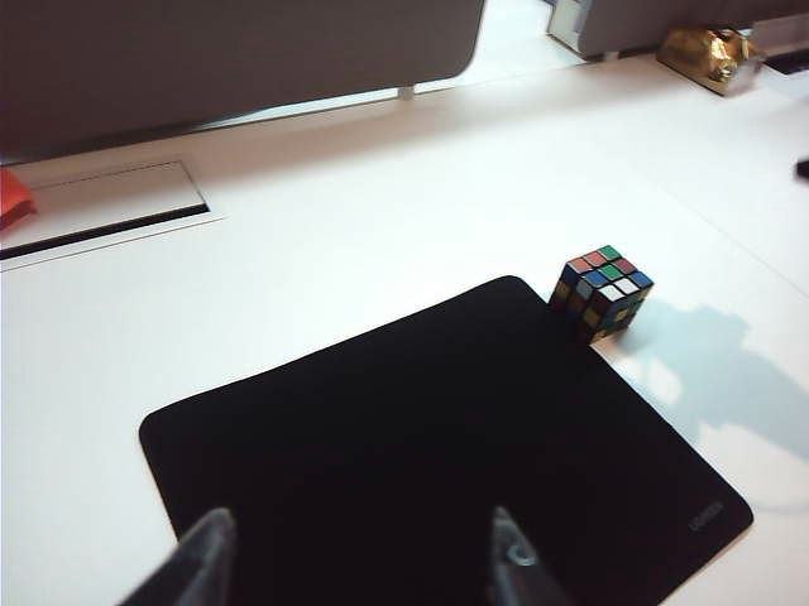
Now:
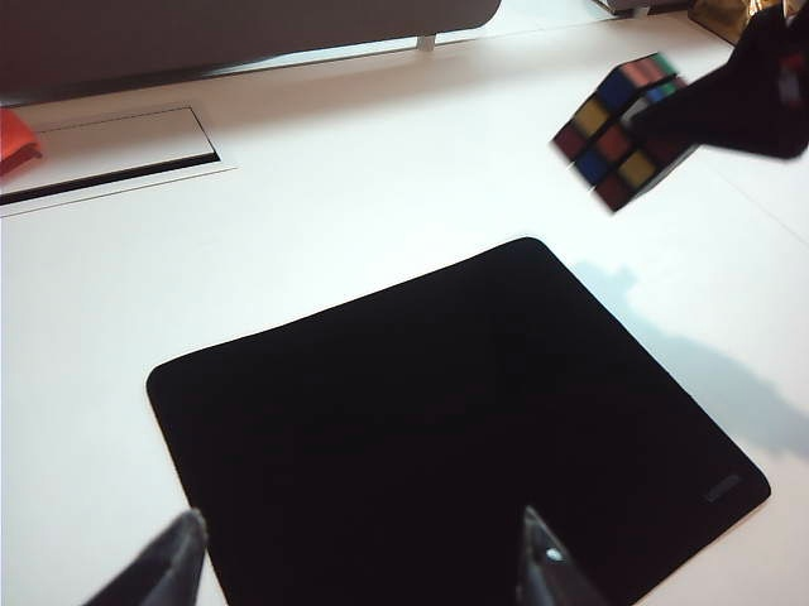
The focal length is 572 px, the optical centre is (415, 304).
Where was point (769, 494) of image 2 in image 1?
[751, 522]
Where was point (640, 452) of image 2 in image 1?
[624, 483]
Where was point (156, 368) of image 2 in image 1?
[148, 415]
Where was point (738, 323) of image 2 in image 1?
[715, 353]
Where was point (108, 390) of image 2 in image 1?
[101, 439]
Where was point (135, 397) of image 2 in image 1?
[127, 445]
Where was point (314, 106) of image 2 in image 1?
[300, 156]
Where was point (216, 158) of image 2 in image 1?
[206, 209]
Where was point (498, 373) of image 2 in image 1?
[484, 409]
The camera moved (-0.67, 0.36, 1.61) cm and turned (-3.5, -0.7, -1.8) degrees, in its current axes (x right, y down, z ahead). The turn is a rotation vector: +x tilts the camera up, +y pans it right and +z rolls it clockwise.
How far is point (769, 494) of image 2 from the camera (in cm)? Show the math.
Same point in image 1: (751, 522)
Lens distortion: small
With the camera's turn undone = (751, 522) rotated by (3.5, 0.7, 1.8) degrees = (747, 495)
Shift in x = 747 − 769 = -22 px
Pixels from centre = 747 − 415 = 332 px
Depth = (focal length × move right − pixels from centre × move ahead) ÷ shift = (572 × (-0.67) − 332 × 1.61) ÷ (-22) = (-383.24 − 534.52) ÷ (-22) = -917.76 ÷ (-22) = 41.7 cm
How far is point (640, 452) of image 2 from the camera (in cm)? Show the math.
Same point in image 1: (624, 483)
Lens distortion: small
With the camera's turn undone = (624, 483) rotated by (3.5, 0.7, 1.8) degrees = (623, 452)
Shift in x = 623 − 640 = -17 px
Pixels from centre = 623 − 415 = 208 px
Depth = (focal length × move right − pixels from centre × move ahead) ÷ shift = (572 × (-0.67) − 208 × 1.61) ÷ (-17) = (-383.24 − 334.88) ÷ (-17) = -718.12 ÷ (-17) = 42.2 cm
